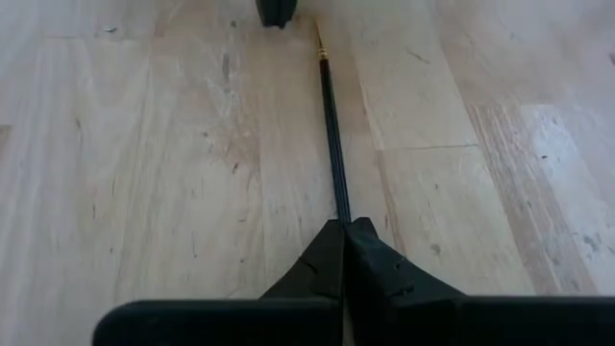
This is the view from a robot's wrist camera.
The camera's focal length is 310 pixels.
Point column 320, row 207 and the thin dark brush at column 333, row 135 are 1.2 inches apart.
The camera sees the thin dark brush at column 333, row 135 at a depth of 4.8 inches.
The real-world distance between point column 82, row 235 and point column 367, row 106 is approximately 4.5 inches.
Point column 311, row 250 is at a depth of 3.2 inches.
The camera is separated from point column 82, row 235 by 3.9 inches.
